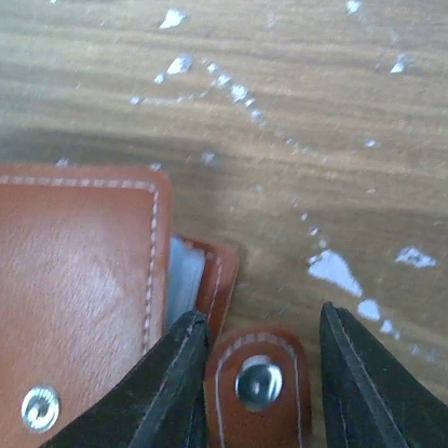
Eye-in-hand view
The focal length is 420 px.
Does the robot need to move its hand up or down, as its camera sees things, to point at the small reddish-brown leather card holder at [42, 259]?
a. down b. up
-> b
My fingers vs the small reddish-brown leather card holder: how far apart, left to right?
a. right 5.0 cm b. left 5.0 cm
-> b
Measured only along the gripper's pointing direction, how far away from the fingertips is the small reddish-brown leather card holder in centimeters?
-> 0.6 cm
